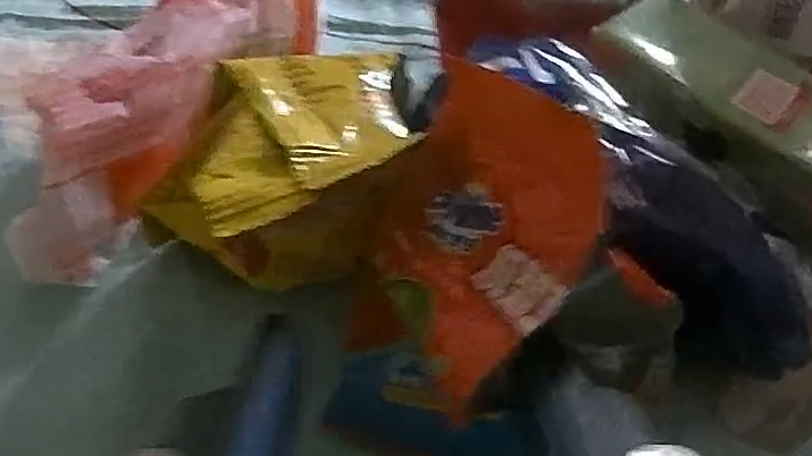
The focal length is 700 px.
Operator: After a pan to centre the yellow wrapper that goes twice as far as needed, on which side of centre does the yellow wrapper end up, left or right?
Robot: right
Operator: If only the left half of the picture were blacked out, would the yellow wrapper be mostly blacked out too?
Robot: yes
